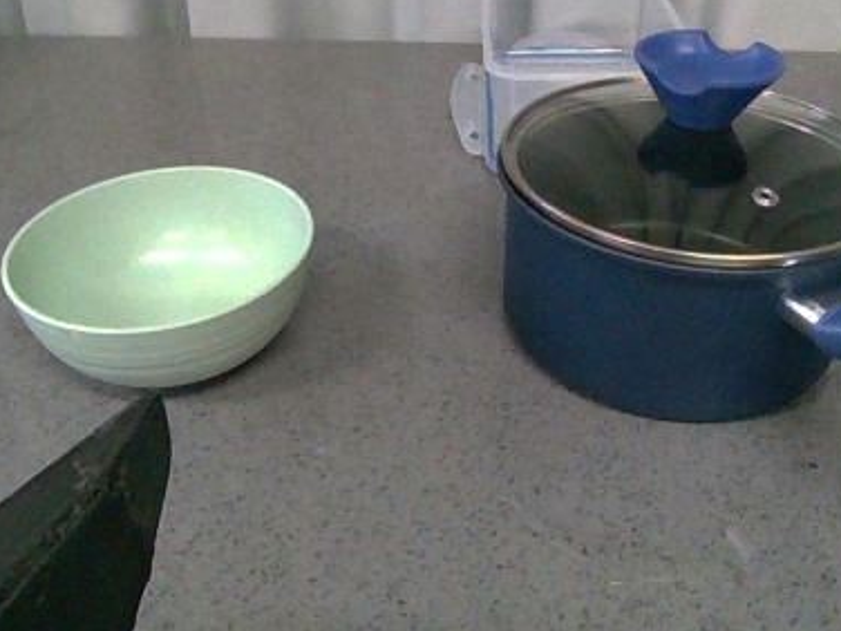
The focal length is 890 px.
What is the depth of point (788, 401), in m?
0.383
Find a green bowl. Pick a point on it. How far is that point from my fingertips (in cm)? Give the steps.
Where the fingertips would meet: pixel (513, 416), depth ≈ 10.0 cm
Green bowl: pixel (162, 276), depth ≈ 45.2 cm
Forward = object depth − fingertip depth = 45.2 − 10.0 = 35.2 cm
Right of the fingertips ≈ -15.1 cm
Down from the fingertips ≈ 0.8 cm
Straight-line distance = √(forward² + right² + down²) = √(35.2² + (-15.1)² + 0.8²) = 38.3 cm
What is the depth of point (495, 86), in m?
0.543
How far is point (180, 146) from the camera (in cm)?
60.7
